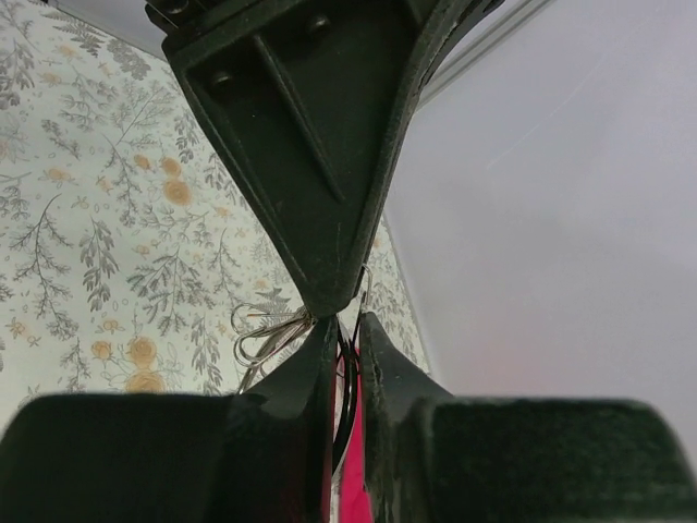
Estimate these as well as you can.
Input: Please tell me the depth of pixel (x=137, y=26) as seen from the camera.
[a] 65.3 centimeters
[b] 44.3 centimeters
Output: [a] 65.3 centimeters
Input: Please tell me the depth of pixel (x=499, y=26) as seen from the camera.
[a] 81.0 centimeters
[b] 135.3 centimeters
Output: [a] 81.0 centimeters
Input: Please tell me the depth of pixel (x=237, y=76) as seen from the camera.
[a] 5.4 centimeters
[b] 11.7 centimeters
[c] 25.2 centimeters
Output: [b] 11.7 centimeters
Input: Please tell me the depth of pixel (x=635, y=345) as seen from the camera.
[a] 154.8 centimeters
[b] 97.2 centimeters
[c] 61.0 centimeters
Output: [c] 61.0 centimeters
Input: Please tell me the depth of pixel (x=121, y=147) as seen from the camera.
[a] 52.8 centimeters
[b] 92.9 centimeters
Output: [a] 52.8 centimeters
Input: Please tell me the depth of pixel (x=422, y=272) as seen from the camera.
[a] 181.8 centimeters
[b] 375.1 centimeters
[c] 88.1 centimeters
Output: [c] 88.1 centimeters
